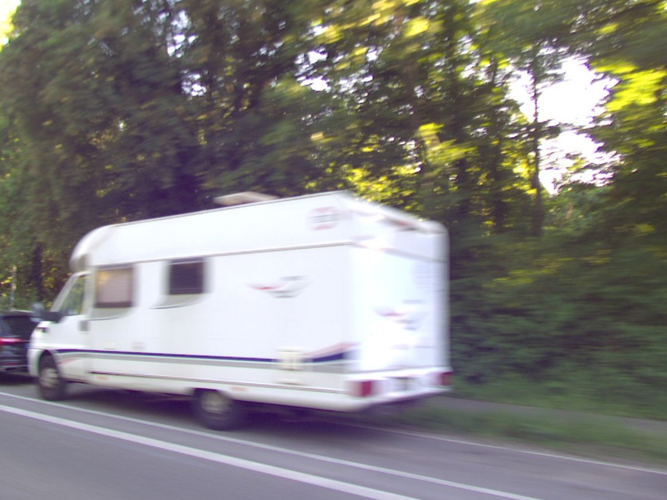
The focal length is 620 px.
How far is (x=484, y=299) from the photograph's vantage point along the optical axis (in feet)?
43.1

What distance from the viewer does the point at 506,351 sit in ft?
40.5

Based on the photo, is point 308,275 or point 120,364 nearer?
point 308,275

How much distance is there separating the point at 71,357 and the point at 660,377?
31.5 feet

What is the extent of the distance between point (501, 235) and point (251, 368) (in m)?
7.14

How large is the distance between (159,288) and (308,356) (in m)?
2.48

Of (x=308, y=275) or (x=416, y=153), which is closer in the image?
(x=308, y=275)

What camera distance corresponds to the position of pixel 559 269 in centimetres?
1294

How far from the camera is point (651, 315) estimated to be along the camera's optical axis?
1172cm

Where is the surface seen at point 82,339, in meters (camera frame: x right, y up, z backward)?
(-3.77, -1.30, -8.95)

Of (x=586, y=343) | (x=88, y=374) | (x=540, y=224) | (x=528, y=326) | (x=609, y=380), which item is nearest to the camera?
(x=88, y=374)

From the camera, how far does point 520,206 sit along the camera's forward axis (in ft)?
48.9

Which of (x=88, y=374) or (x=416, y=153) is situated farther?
(x=416, y=153)

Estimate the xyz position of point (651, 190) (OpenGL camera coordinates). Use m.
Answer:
(12.03, 2.16, -25.74)

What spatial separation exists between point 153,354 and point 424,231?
3.79m

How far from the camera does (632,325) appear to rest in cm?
1120

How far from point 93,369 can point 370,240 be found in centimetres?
456

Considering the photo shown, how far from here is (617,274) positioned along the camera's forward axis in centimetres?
1246

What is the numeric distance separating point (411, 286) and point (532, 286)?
5953mm

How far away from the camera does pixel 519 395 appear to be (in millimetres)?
11318

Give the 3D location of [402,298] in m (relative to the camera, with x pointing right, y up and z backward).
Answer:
(0.77, -0.55, -7.26)

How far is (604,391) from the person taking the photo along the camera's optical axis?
36.4ft

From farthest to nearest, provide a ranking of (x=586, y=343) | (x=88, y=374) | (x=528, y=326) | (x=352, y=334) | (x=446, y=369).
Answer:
(x=586, y=343) → (x=528, y=326) → (x=88, y=374) → (x=446, y=369) → (x=352, y=334)
